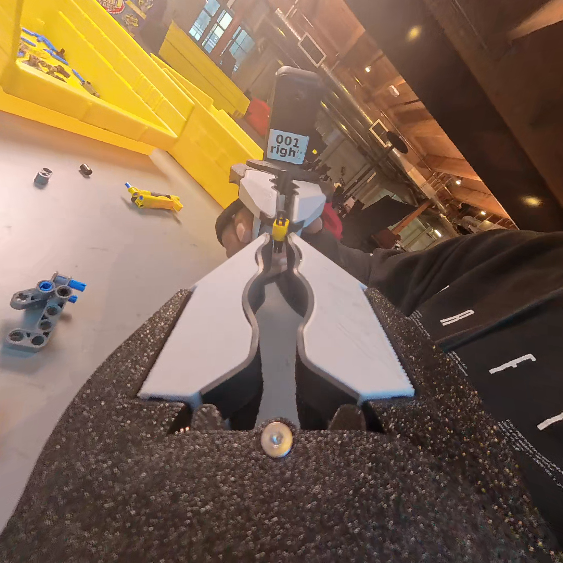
What's the range from the camera to pixel (201, 369) in m? Just the number.
0.071
how far is pixel (242, 341) from pixel (62, 344) in real life
[m] Just the number.
0.135
the camera and pixel (100, 51) more than 0.7 meters apart?
no
